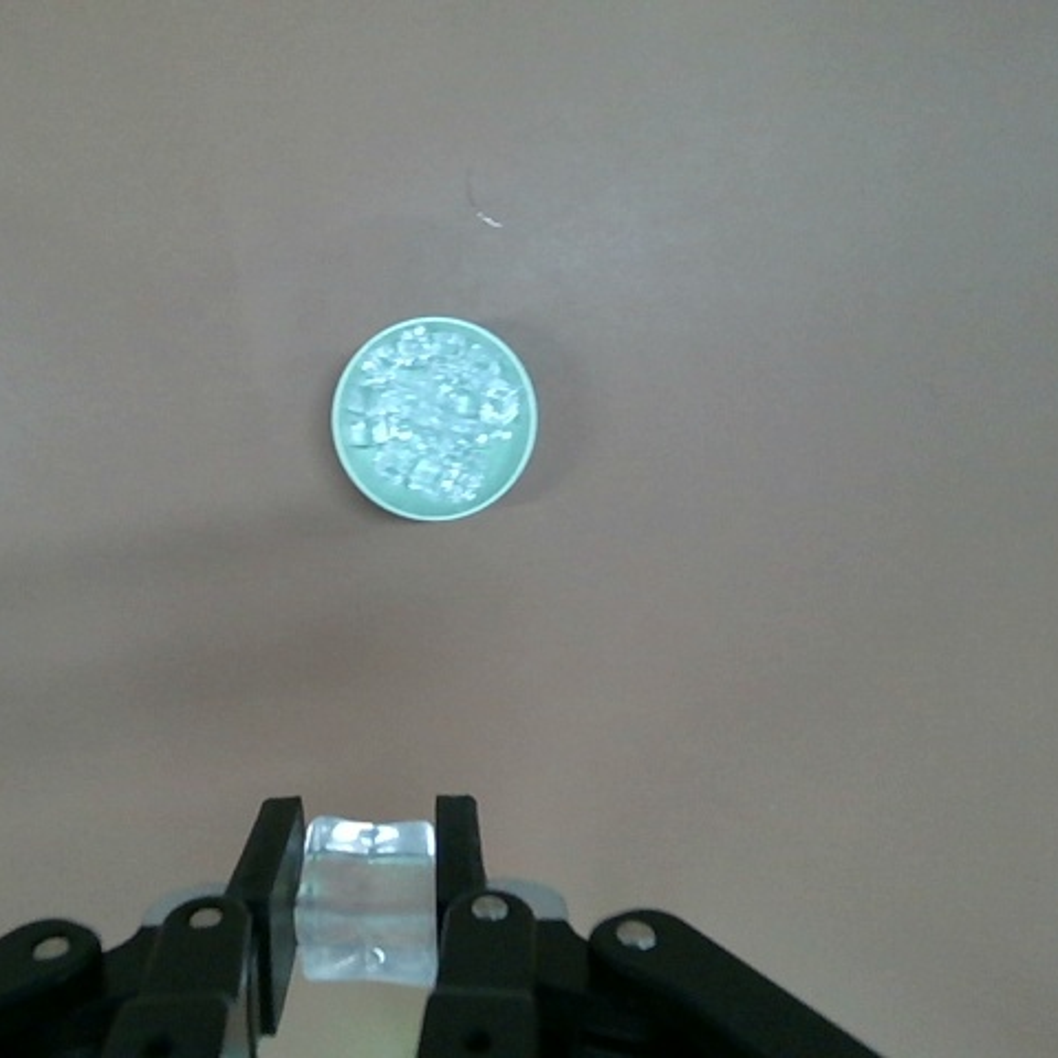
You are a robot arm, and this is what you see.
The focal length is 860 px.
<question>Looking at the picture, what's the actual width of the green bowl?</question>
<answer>13.7 centimetres</answer>
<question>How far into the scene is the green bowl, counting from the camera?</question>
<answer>58.5 centimetres</answer>
